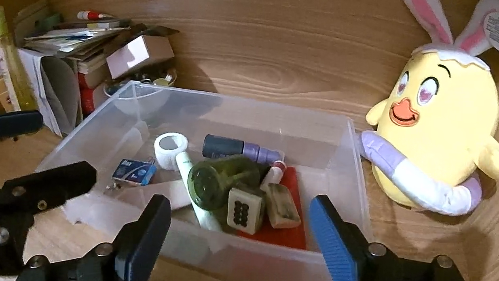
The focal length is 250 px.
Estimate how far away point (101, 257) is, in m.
0.067
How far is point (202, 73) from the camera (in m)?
0.368
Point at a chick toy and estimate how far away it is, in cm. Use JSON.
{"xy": [426, 148], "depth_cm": 17.4}
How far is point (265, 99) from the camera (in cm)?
36.4
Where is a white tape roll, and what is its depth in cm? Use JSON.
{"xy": [172, 143], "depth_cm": 27.8}
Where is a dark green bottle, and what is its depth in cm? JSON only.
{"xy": [212, 178], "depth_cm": 19.0}
